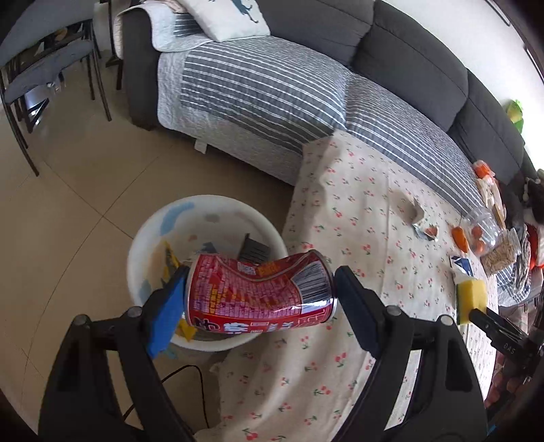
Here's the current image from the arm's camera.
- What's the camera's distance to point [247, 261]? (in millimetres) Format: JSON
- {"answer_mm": 222}
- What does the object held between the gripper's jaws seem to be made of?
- It seems to be made of thin metal.
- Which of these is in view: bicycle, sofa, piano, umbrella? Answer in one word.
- Sofa
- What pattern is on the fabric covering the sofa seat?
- The fabric on the sofa seat has stripes.
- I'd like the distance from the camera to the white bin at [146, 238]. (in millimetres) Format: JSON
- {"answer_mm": 223}
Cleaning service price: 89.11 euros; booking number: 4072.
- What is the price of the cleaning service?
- The cleaning service costs 89.11 euros.
